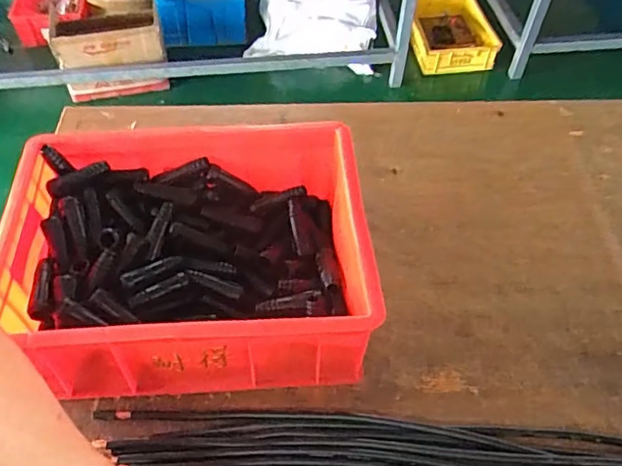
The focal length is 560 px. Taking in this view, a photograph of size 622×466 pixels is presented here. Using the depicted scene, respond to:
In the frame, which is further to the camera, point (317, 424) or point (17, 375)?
point (317, 424)

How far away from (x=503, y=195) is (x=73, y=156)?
59.9 cm

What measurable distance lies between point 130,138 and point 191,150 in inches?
3.09

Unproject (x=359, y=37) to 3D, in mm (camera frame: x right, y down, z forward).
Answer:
(193, -791, 2322)

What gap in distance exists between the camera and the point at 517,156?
88.4 centimetres

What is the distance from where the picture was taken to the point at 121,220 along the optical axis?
69.5cm

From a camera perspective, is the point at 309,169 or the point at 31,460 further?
the point at 309,169

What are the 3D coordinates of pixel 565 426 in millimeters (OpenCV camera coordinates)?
(275, 210, 615)

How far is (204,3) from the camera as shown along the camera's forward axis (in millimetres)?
2405

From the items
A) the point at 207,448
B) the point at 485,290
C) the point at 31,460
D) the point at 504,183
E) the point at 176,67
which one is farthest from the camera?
the point at 176,67

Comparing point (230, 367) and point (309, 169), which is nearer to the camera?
point (230, 367)

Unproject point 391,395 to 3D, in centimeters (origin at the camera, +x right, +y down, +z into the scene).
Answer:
(9.1, 18.6, 63.8)

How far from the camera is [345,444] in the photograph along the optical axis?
1.936 ft

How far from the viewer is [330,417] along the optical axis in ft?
2.015

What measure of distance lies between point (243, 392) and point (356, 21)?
1.998 m

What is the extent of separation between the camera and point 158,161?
719mm

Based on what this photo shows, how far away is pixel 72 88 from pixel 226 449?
6.243 ft

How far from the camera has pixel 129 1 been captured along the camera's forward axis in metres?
2.282

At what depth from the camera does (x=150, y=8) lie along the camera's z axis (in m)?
2.141

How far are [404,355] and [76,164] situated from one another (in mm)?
477

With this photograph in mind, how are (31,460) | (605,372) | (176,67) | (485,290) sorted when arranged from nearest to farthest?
(31,460), (605,372), (485,290), (176,67)

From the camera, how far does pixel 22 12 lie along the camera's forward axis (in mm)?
2179

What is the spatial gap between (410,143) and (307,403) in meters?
0.471
